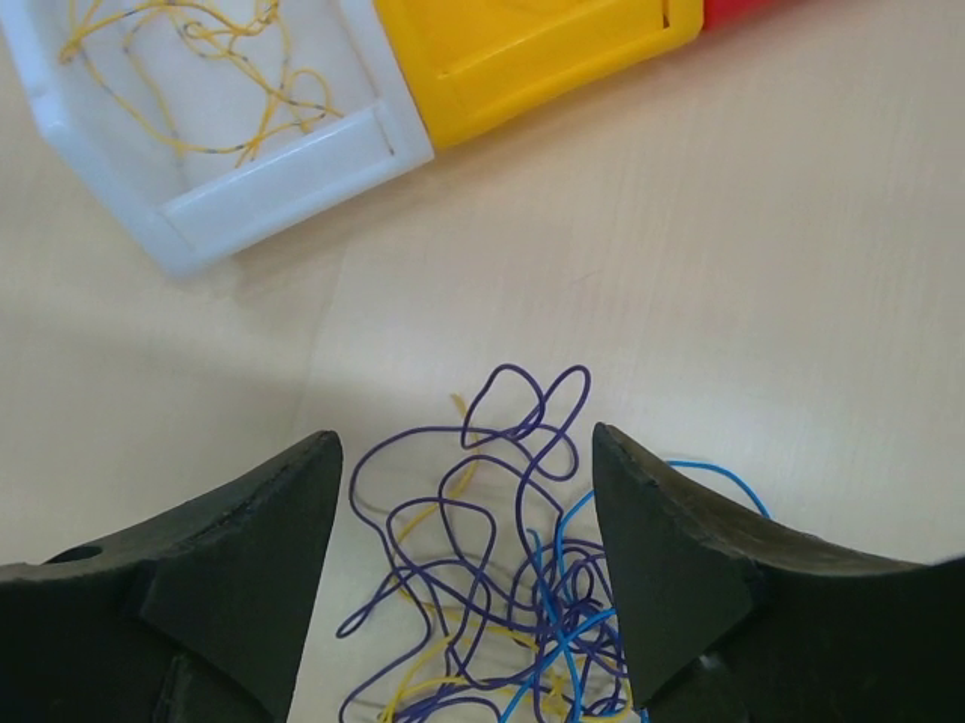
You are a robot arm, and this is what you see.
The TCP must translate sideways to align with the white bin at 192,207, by 4.2 inches left.
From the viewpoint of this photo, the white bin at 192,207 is 8.9 inches away.
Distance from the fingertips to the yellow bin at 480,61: 6.0 inches.
